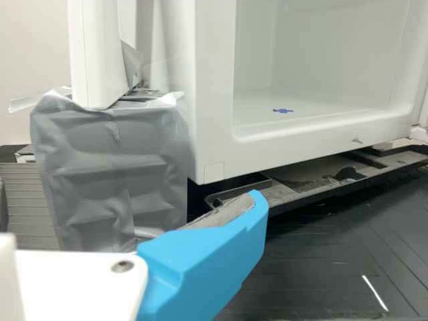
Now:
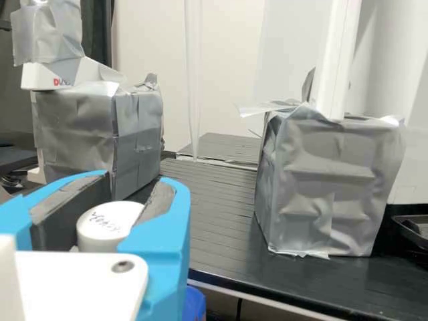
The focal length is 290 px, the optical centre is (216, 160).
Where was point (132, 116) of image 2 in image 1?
out of view
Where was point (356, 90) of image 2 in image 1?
[157, 65]
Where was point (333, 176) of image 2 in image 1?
[119, 171]
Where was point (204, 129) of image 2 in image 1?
hidden
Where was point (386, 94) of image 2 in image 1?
[178, 68]
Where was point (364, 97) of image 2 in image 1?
[166, 73]
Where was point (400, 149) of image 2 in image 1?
[183, 130]
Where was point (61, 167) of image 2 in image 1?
out of view
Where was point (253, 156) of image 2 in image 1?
hidden
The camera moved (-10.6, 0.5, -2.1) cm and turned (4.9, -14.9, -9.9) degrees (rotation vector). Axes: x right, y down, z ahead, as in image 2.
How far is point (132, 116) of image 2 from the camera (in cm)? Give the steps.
Same point in image 1: out of view, so can't triangulate
Depth ~ 30.7 cm
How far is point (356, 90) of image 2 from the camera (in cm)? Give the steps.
Same point in image 1: (157, 65)
Lens distortion: small
Corrected for the turn = (157, 65) rotated by (-4.9, 14.9, 9.9) degrees = (248, 91)
Disparity in x = 248 - 356 = -108 px
Pixels from centre = 248 - 216 = 32 px
Depth = (focal length * move right - pixels from centre * move ahead) / disparity = (290 * (-10.6) - 32 * (-2.1)) / (-108) = (-3074 - (-67.2)) / (-108) = -3006.8 / (-108) = 27.8 cm
